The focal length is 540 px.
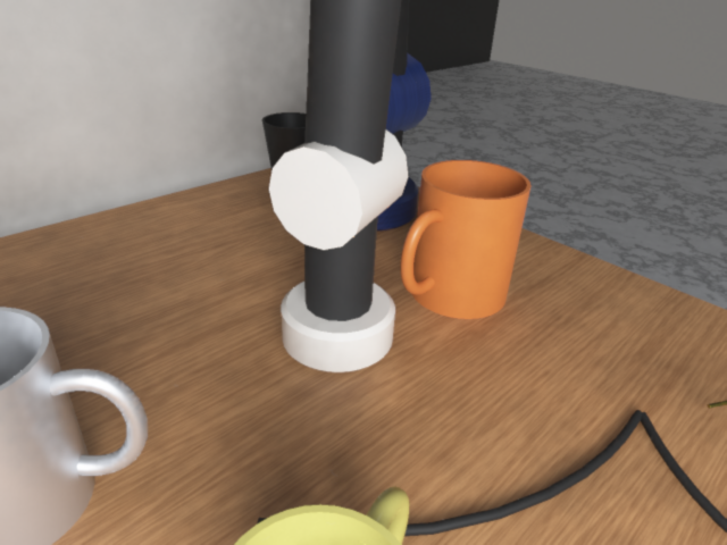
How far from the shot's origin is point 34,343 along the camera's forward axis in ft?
0.890

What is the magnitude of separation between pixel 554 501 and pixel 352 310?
171 millimetres

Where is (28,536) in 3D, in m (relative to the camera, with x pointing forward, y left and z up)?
(0.256, 0.159, -0.125)

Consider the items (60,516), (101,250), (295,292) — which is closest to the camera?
(60,516)

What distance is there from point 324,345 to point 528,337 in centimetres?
17.0

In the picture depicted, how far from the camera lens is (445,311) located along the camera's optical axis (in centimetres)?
44.9

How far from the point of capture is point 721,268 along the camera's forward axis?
1.845 metres

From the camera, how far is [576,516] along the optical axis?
294 millimetres

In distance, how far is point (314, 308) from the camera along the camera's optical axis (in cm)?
38.1

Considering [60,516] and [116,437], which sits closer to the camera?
[60,516]

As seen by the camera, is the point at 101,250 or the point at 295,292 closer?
the point at 295,292

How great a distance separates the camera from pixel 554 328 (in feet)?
1.451

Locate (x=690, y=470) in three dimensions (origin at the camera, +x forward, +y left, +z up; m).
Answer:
(0.324, -0.197, -0.119)

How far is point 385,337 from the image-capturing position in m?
0.387

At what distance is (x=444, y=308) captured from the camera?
17.62 inches

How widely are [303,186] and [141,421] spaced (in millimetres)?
156

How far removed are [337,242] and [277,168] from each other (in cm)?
5.7

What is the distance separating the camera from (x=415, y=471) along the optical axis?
0.315 meters

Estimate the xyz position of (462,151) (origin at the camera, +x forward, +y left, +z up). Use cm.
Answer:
(280.4, -51.7, 63.0)

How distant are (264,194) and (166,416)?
0.359m

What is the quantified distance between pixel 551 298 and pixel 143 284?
1.184 feet

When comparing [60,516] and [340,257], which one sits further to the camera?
[340,257]

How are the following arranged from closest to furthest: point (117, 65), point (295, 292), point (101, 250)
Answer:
1. point (295, 292)
2. point (101, 250)
3. point (117, 65)
